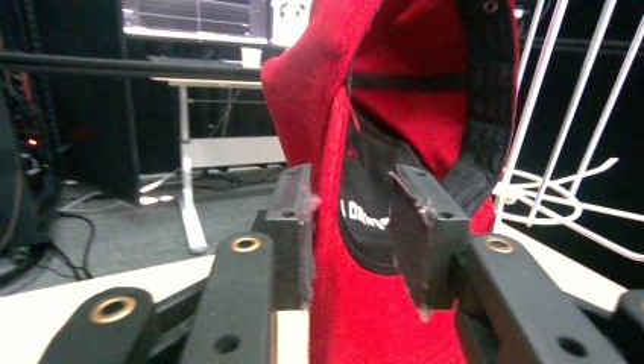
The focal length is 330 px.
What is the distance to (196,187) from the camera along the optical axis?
1.865m

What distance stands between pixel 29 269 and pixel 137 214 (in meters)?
0.454

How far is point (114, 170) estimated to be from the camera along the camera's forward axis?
4.638 ft

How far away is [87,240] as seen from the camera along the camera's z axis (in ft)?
4.374

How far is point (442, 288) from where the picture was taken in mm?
81

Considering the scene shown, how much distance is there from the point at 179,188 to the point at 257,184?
438 millimetres

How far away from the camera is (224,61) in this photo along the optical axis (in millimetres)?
1400

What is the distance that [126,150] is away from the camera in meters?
1.340

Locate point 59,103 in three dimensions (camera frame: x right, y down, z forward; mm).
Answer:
(-1139, -342, 1420)

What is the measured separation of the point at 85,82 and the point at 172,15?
0.449 meters

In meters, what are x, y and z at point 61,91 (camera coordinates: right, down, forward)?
(-1.108, -0.386, 1.389)

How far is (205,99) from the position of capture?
5.232 feet

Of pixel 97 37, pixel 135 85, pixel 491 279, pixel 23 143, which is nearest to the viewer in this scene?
pixel 491 279

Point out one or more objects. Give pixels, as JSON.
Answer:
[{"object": "red cap", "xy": [334, 99]}]

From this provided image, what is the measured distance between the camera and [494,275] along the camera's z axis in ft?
0.205

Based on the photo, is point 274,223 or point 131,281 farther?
point 131,281

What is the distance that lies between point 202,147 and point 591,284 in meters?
1.430

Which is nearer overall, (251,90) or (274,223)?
(274,223)
